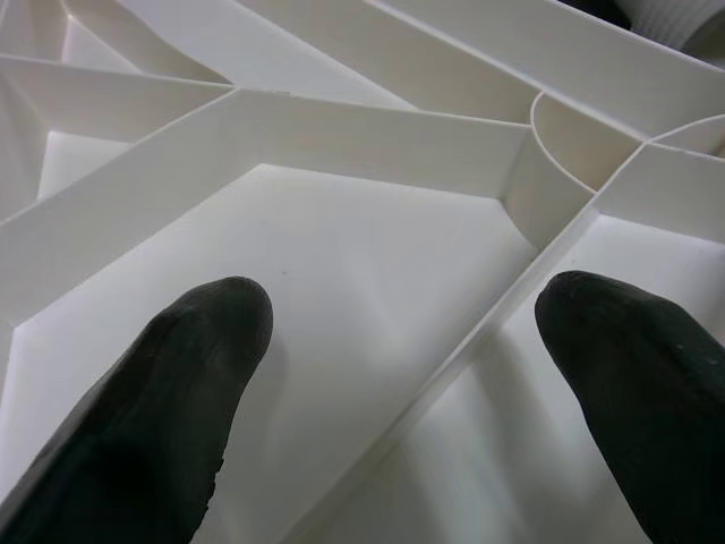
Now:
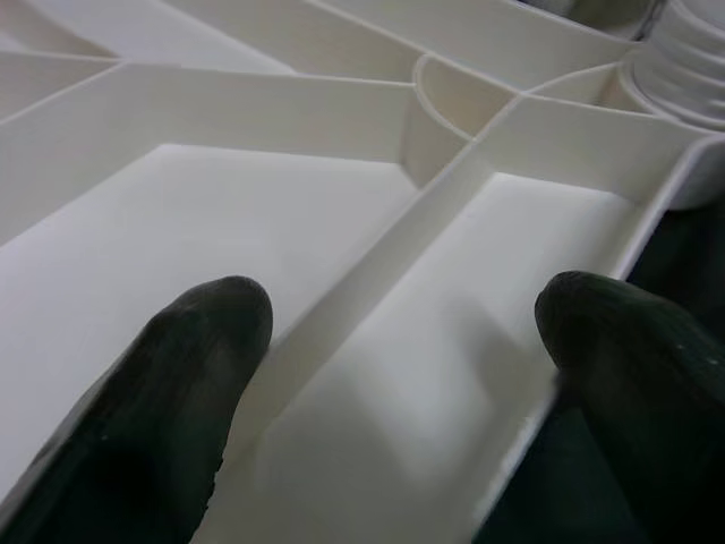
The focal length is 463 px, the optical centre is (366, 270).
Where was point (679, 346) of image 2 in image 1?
on the gripper
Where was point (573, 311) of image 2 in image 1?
on the gripper
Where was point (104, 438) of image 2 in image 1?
on the gripper
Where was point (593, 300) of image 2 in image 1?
on the gripper
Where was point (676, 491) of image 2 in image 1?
on the gripper
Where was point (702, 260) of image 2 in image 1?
out of view
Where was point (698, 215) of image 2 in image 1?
out of view
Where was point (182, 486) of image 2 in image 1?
on the gripper
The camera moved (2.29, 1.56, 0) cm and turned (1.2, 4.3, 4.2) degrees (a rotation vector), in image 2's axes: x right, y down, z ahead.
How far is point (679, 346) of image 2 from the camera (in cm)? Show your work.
Same point in image 1: it moves with the camera, so can't triangulate
Depth by eye: about 6.5 cm
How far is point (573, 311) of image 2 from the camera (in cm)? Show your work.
Same point in image 1: it moves with the camera, so can't triangulate
Depth by eye: about 8.8 cm
